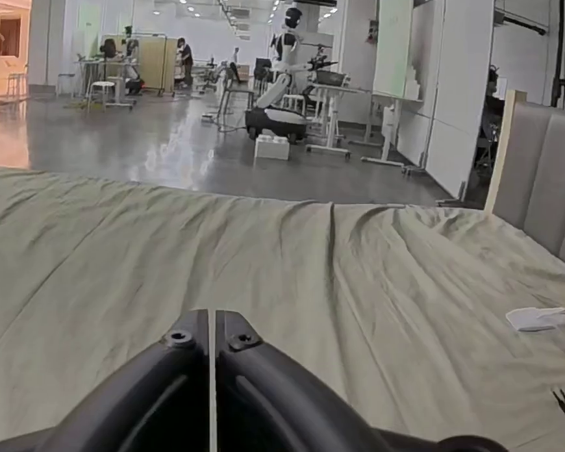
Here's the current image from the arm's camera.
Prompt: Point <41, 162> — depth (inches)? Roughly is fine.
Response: 104 inches.

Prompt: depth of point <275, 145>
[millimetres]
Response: 3370 millimetres.

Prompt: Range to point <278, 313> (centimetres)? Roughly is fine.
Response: 53 centimetres.

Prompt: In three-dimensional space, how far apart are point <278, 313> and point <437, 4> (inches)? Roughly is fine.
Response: 145 inches.

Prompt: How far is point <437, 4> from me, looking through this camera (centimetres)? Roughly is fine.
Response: 301 centimetres.

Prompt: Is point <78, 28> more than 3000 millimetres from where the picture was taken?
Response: Yes.

